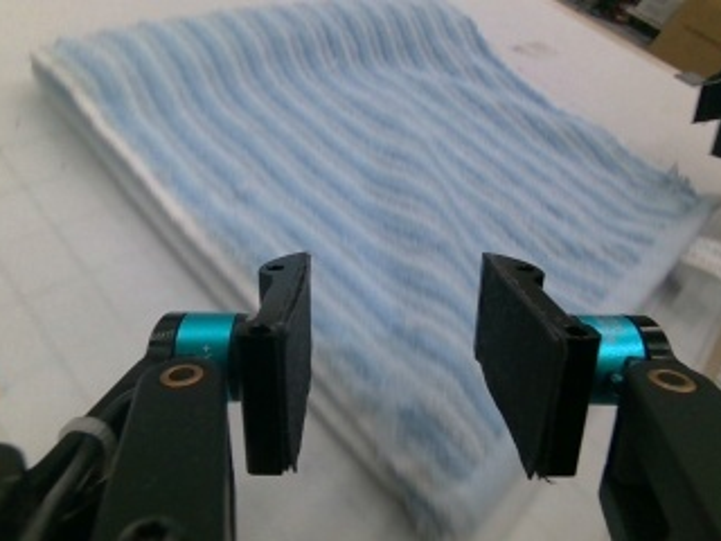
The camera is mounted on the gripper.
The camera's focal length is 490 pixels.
Check which of pixel 194,199 and pixel 690,28 is farther from the camera.
In this photo, of pixel 194,199 and pixel 690,28, the more distant one is pixel 690,28.
How far off is pixel 402,273 from pixel 647,445 (cm)?
The estimated distance from pixel 402,273 to pixel 647,445 is 13.8 cm.
At what distance from the camera does pixel 404,190 appear (cm)?
Seen from the camera, pixel 404,190 lies at a depth of 23.2 cm.
How far from pixel 501,156 is pixel 690,28 (cm)?
The direct distance between pixel 690,28 and pixel 501,156 works out to 297.9 cm.
How far from the camera would you say pixel 402,273 is (cm)?
The range from the camera to pixel 402,273 is 19.7 cm.
does pixel 460,41 sit closer to the lens than pixel 501,156 does
Reply YES or NO.
NO
Report the depth value at pixel 647,445. I need it in cm.
Pixel 647,445 appears at a camera distance of 6.3 cm.
